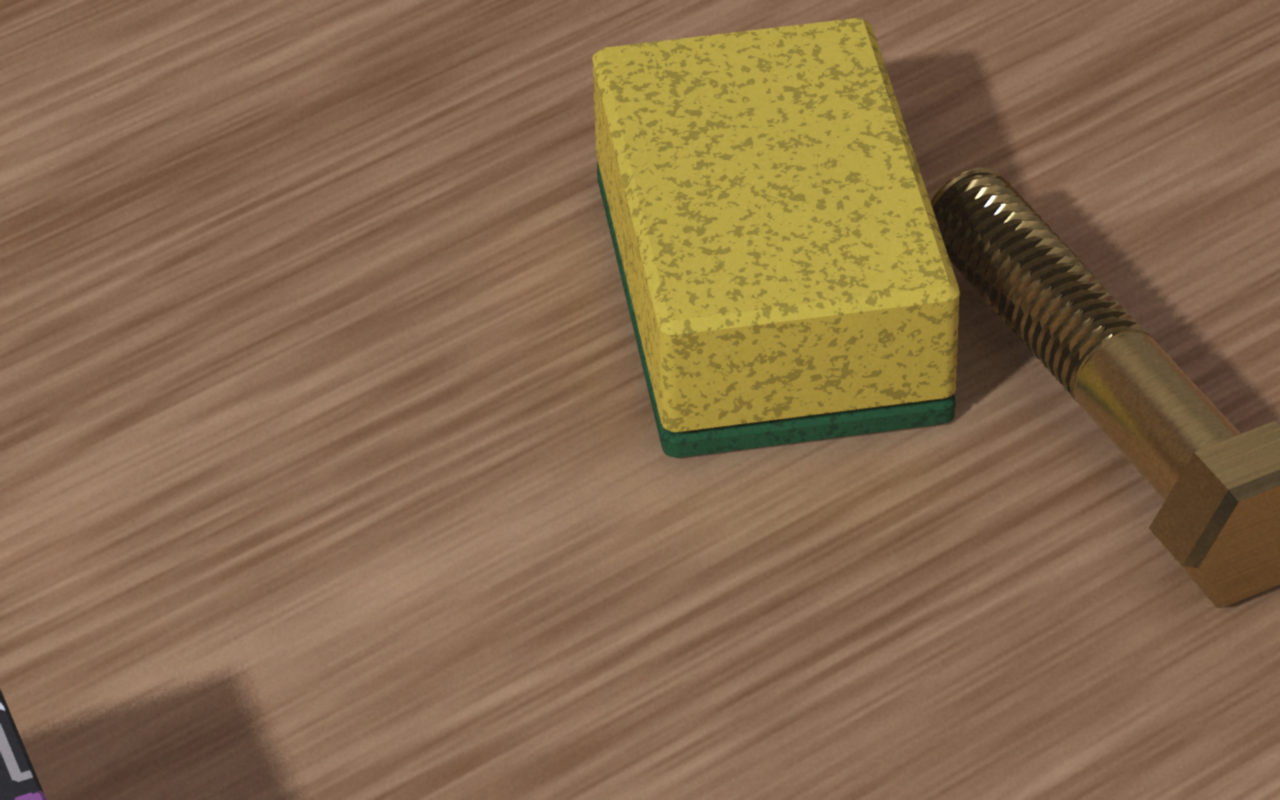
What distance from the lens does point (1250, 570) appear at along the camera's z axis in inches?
31.29

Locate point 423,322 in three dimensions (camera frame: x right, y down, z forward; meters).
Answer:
(-0.045, -0.016, 0.867)

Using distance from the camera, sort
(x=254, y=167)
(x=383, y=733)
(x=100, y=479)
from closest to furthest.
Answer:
(x=383, y=733) < (x=100, y=479) < (x=254, y=167)

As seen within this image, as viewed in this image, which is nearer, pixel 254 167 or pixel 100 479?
pixel 100 479

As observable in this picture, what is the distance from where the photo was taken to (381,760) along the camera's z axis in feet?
2.549

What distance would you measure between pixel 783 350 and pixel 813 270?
17 millimetres

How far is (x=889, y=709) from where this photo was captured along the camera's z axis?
78.3 centimetres

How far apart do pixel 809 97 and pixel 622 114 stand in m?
0.039

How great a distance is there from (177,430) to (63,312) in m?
0.045

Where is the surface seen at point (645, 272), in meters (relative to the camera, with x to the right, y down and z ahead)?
(0.001, -0.025, 0.825)

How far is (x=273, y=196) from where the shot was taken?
2.946 ft

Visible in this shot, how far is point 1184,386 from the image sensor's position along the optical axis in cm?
81.0

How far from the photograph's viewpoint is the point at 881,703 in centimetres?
78.4

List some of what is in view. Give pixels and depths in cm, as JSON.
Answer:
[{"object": "sponge", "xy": [774, 238], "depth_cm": 82.9}]

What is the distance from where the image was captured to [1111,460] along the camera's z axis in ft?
2.728

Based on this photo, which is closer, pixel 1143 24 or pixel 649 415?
pixel 649 415

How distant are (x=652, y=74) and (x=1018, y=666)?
0.156m

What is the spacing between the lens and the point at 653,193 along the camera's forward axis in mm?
840
